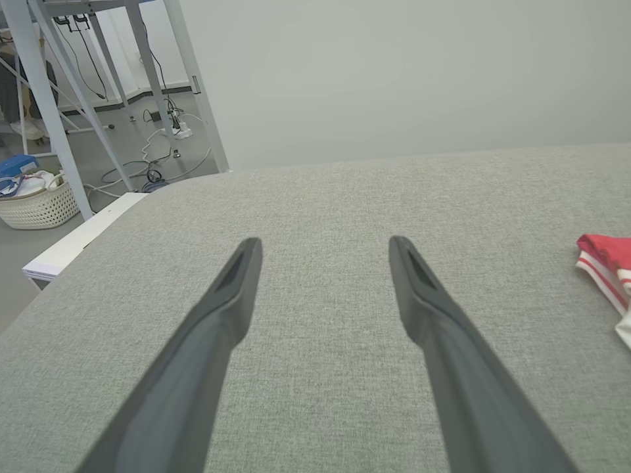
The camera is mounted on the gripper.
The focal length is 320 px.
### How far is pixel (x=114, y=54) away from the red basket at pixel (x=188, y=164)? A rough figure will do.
The camera can't see the red basket from here.

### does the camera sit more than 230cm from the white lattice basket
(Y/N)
N

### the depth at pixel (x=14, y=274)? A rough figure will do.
104cm

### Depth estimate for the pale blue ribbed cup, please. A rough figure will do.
I'd need a view that shows the pale blue ribbed cup, and this one doesn't.

